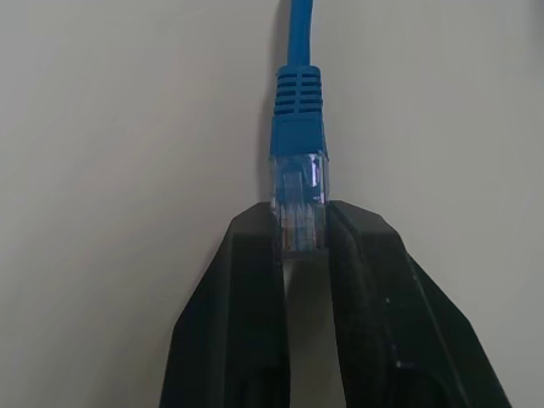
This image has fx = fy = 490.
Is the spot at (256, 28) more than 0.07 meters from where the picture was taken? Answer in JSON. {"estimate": true}
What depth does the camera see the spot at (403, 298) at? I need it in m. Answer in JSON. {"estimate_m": 0.068}
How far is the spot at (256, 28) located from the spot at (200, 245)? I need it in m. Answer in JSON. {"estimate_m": 0.056}
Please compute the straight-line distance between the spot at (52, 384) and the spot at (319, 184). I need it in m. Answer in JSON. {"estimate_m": 0.061}
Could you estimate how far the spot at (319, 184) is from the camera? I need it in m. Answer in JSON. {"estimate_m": 0.094}
